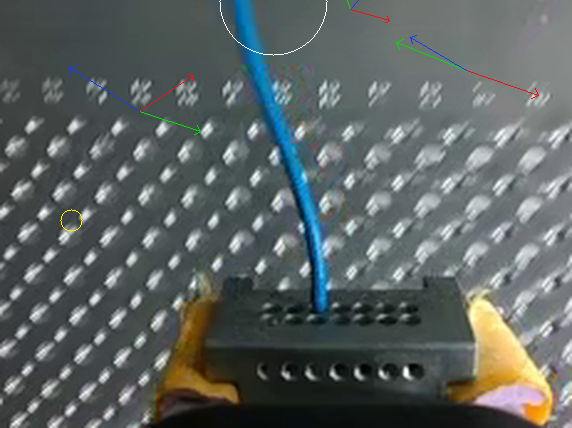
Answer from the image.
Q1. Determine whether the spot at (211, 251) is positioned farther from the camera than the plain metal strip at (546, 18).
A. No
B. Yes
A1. B. Yes

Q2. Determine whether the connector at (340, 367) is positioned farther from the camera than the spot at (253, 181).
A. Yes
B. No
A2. B. No

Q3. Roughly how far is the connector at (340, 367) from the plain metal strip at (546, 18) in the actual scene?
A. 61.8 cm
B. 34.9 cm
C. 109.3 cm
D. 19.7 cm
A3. D. 19.7 cm

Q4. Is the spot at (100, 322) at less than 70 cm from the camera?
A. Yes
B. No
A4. A. Yes

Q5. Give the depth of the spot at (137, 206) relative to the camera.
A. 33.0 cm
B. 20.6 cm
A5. A. 33.0 cm

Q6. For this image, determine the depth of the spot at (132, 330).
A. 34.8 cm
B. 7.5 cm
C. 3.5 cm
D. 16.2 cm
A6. A. 34.8 cm

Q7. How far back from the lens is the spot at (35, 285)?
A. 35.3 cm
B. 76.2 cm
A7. A. 35.3 cm

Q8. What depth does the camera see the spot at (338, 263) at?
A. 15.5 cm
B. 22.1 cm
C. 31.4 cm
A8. C. 31.4 cm

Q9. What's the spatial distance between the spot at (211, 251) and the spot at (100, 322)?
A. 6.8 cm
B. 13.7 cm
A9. A. 6.8 cm

